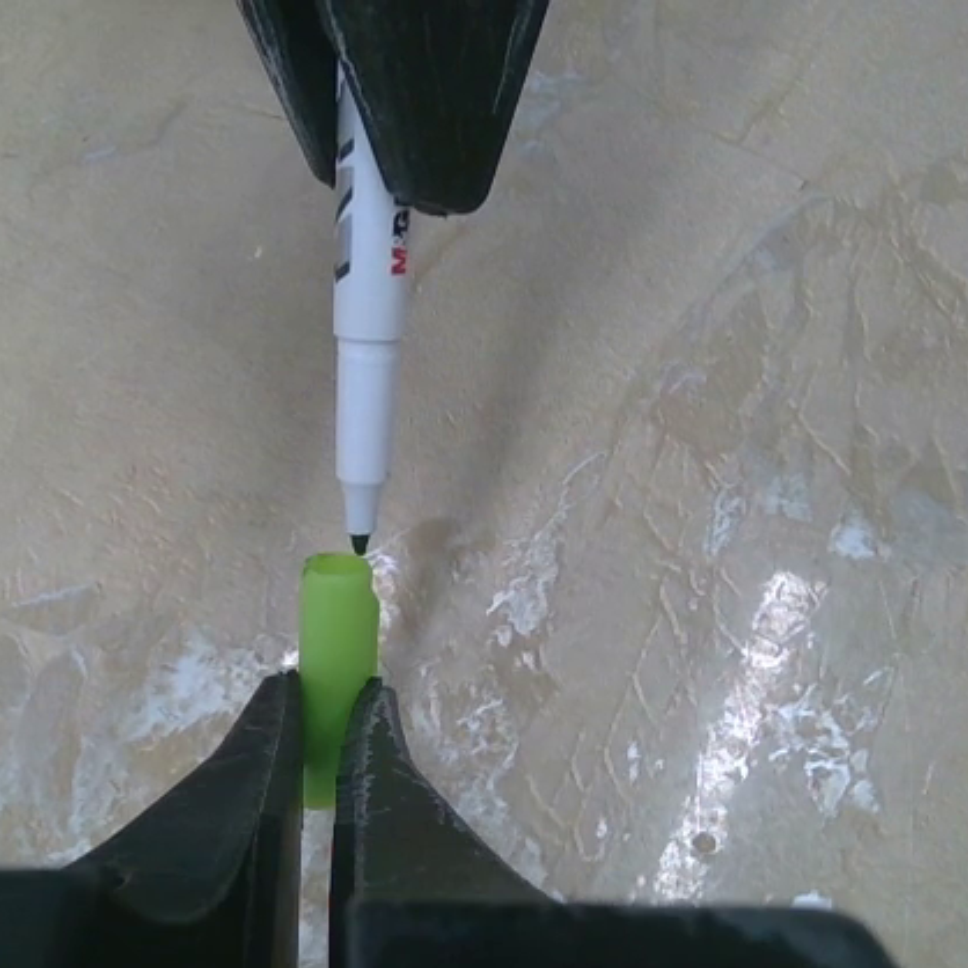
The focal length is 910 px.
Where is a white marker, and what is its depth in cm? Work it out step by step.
Pixel: (371, 276)
Edge pixels: (371, 149), (371, 533)
Apparent size = 533 - 149 = 384 px
True size ≈ 5.3 cm
Depth = focal length × true size / apparent size = 910 × 5.3 / 384 = 12.6 cm
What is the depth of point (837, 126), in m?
0.213
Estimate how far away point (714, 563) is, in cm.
19.1
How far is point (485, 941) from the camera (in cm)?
3.4
